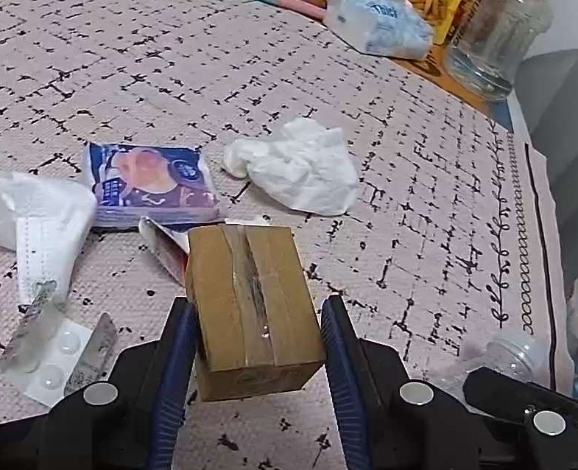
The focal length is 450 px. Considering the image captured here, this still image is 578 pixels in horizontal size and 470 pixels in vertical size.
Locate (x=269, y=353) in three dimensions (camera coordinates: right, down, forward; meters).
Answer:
(-0.005, 0.030, 0.111)

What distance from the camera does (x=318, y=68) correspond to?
0.45 metres

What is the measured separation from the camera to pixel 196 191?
9.26 inches

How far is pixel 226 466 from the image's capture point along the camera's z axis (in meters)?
0.17

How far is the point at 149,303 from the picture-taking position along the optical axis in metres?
0.20

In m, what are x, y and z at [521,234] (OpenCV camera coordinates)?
(0.216, 0.003, 0.380)

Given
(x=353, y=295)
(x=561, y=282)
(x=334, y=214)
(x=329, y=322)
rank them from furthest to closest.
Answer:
(x=561, y=282) → (x=334, y=214) → (x=353, y=295) → (x=329, y=322)

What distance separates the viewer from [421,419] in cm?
7.3

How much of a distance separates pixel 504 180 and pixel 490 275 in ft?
0.55

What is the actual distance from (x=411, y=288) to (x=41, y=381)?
21.5cm

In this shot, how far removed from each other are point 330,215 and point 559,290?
0.23m

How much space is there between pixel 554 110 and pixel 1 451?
1.05 metres

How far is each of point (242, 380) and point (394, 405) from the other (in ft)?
0.16

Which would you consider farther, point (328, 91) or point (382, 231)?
point (328, 91)

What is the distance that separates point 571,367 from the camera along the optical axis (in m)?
0.29

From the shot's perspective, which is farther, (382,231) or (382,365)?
(382,231)

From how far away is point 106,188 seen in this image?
211mm

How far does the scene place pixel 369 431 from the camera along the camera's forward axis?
74 mm

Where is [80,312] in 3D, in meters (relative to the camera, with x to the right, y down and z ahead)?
(-0.092, 0.036, 0.186)

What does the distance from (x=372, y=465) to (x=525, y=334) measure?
24.6cm

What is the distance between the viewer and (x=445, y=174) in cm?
39.8

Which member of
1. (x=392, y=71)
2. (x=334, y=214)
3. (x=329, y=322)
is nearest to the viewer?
(x=329, y=322)
